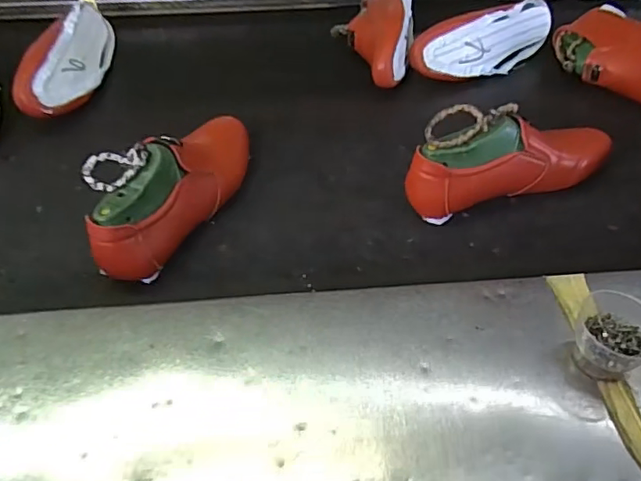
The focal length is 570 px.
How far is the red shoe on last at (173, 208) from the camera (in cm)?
61.8
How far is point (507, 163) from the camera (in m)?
0.614
